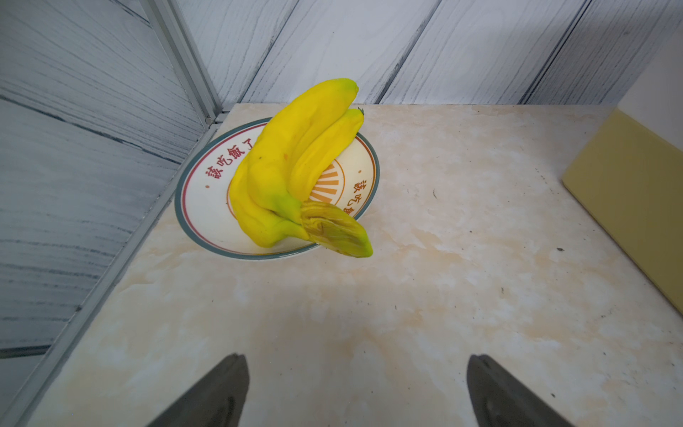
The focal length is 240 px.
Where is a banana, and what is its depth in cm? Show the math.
Position in the image: (333, 141)
Opposite edges: (312, 142), (334, 159)
Size in the image = √((334 − 312)² + (159 − 142)²) = 28 px
Physical size ≈ 2.9 cm
Distance = focal length × physical size / size in the image = 240 × 2.9 / 28 = 24.9 cm
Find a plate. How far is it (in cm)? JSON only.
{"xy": [345, 187], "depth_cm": 24.7}
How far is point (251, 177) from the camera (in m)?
0.18
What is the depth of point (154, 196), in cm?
31.5
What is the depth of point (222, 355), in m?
0.17
